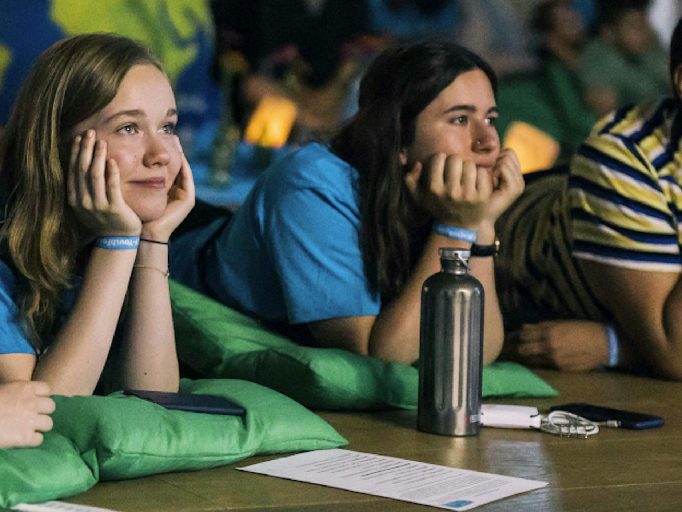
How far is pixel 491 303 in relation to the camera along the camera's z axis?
3.39 metres

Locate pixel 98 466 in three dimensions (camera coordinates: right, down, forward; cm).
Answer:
(-39, 34, 268)

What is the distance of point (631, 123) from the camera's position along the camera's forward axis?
3815 mm

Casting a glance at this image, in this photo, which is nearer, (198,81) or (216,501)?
(216,501)

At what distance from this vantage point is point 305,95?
792 centimetres

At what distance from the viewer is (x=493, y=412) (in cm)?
331

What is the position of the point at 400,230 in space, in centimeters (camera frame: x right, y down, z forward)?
(12, -5, 336)

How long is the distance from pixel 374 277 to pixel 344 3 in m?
5.02

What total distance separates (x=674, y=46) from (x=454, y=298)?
103 cm

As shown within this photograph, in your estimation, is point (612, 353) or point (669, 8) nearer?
point (612, 353)

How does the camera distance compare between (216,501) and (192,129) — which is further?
(192,129)

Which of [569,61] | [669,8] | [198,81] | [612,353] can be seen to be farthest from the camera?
[669,8]

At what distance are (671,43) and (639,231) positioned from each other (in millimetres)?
437

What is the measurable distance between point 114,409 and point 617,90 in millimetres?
5816

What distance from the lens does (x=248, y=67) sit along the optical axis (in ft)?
26.1

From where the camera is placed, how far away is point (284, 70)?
319 inches

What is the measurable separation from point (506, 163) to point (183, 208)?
65cm

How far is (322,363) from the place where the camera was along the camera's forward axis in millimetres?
3292

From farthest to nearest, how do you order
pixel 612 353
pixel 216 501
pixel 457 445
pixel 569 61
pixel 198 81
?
pixel 569 61 → pixel 198 81 → pixel 612 353 → pixel 457 445 → pixel 216 501

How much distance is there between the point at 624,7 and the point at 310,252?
18.4 ft

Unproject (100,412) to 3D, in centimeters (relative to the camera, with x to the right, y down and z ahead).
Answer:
(-39, 25, 270)

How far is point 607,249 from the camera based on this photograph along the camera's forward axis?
375 centimetres

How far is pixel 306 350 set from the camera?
3.36m
